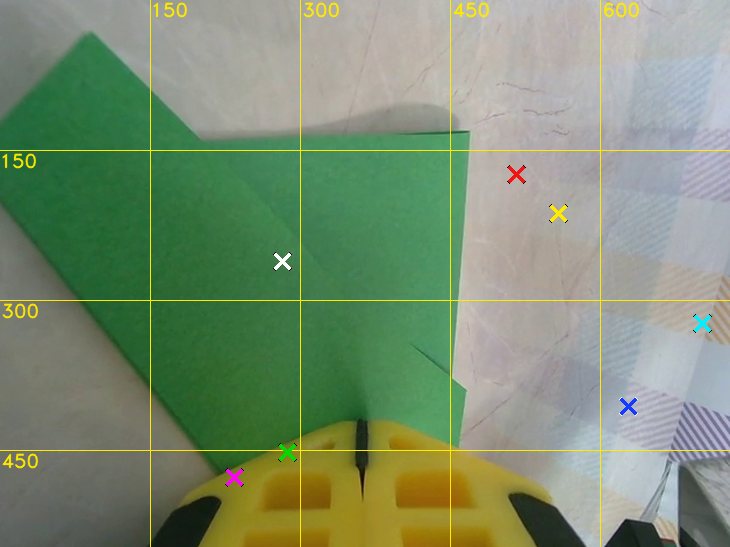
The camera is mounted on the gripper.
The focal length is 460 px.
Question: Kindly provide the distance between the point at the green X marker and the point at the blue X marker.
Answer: approx. 31 cm

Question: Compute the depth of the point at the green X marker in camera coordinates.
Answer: approx. 8 cm

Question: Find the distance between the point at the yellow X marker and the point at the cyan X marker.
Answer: approx. 48 cm

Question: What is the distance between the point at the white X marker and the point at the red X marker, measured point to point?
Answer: approx. 8 cm

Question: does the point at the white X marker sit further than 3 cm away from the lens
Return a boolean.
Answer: true

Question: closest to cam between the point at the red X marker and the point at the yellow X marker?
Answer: the point at the red X marker

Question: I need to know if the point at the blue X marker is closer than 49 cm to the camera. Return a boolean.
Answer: true

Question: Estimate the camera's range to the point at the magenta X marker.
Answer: approx. 7 cm

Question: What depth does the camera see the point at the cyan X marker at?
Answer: approx. 50 cm

